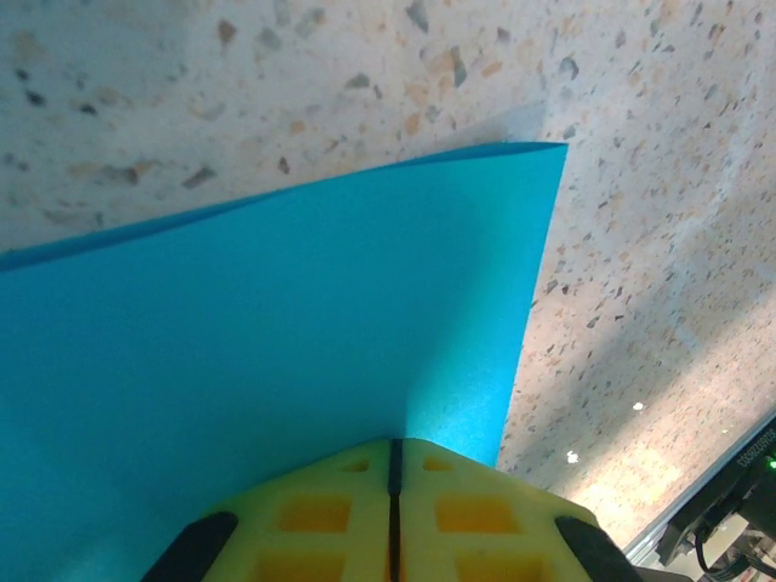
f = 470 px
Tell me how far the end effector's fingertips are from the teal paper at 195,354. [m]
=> 0.051 m
